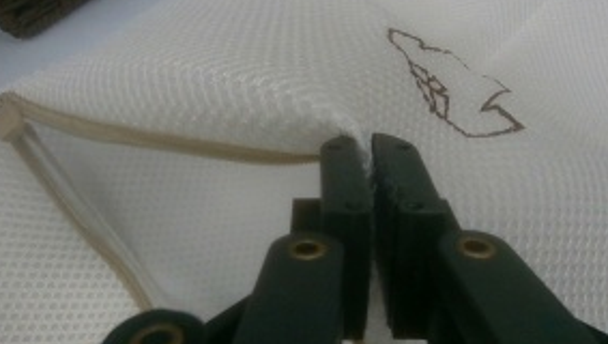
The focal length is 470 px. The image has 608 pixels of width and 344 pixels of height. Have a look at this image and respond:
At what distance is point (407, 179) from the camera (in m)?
0.087

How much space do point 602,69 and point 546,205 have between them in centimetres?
13.5

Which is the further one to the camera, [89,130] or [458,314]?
[89,130]

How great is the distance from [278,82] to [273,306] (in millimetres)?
83

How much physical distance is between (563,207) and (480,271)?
0.415ft

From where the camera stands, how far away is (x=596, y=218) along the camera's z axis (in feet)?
0.557

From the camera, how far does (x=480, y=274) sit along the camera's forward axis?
0.210ft

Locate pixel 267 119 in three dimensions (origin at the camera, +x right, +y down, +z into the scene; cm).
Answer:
(-1.0, -1.5, 13.0)

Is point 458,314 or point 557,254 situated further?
point 557,254

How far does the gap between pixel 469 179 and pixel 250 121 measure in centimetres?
8.9

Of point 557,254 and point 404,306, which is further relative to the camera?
point 557,254

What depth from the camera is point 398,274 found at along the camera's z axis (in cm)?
7.8

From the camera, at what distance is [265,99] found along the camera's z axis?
12.8cm

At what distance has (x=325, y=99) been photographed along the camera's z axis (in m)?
0.125

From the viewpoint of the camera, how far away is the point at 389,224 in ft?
0.271

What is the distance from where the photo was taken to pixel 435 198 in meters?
0.080

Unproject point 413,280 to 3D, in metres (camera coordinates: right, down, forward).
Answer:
(0.018, 0.018, 0.078)

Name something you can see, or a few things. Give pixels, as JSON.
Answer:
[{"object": "tan cord", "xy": [166, 140]}, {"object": "mesh bag", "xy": [190, 97]}]
